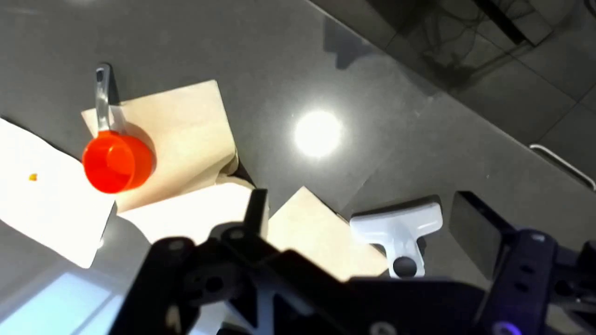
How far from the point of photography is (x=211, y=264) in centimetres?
11.1

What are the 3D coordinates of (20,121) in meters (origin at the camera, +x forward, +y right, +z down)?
(0.399, -0.325, -0.055)

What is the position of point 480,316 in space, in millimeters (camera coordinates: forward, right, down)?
(73, 39, 32)

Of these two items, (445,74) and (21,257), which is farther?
(445,74)

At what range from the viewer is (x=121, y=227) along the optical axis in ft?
1.403

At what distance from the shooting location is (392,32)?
3.683ft

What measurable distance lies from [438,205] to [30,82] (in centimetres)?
45.5

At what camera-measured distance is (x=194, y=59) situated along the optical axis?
1.109 ft

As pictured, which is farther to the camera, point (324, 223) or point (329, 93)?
point (324, 223)

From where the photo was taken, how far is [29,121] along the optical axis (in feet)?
1.303

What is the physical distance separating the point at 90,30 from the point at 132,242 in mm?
249

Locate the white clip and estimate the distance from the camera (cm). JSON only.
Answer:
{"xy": [396, 227], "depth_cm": 33.4}

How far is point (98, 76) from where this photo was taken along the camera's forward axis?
1.164 ft

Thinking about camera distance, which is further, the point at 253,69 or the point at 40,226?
the point at 40,226

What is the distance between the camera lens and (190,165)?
375 millimetres

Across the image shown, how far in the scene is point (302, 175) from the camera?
35.9 cm

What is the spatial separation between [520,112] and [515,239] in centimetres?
123.9

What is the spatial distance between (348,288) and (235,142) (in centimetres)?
29.2
